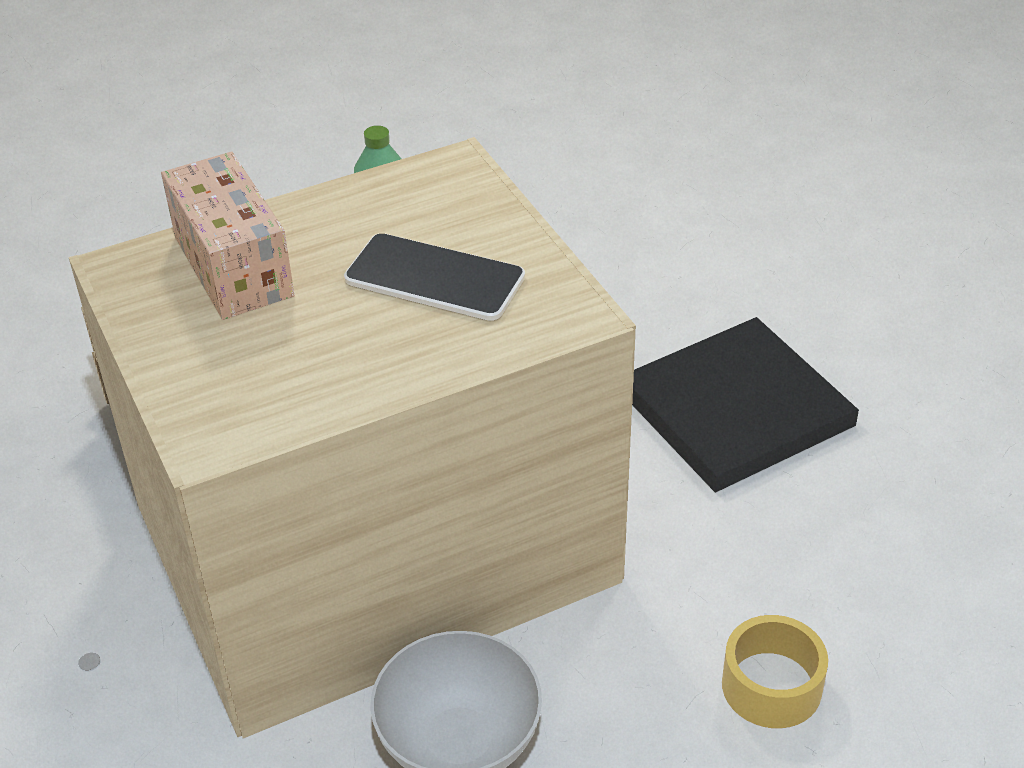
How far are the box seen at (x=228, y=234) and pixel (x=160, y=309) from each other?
The 3D distance between the box seen at (x=228, y=234) and pixel (x=160, y=309) comes to 0.1 metres.
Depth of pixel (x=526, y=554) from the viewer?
From the lens, pixel (x=526, y=554) is about 1.4 metres away.
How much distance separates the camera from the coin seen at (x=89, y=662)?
Measured from the camera, the coin seen at (x=89, y=662) is 1.5 metres away.
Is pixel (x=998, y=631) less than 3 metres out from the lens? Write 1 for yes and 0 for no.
1
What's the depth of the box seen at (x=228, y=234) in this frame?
In camera coordinates, the box seen at (x=228, y=234) has a depth of 1.3 metres.
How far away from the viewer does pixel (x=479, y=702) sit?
The estimated depth of pixel (x=479, y=702) from the camera is 1.4 metres.
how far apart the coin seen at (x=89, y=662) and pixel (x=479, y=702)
The straight-line distance between the coin seen at (x=89, y=662) and pixel (x=479, y=702) is 0.4 metres.
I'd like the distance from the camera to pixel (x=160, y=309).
Pixel (x=160, y=309) is at a depth of 1.3 metres.
